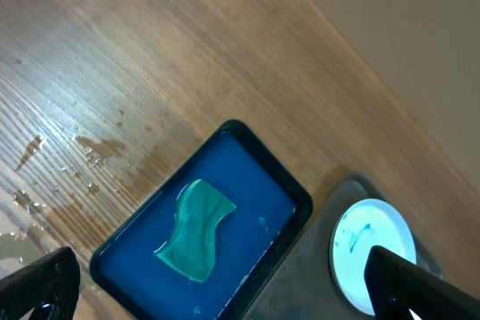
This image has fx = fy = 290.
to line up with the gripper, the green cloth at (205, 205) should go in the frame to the right.
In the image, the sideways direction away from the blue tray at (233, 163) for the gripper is left.
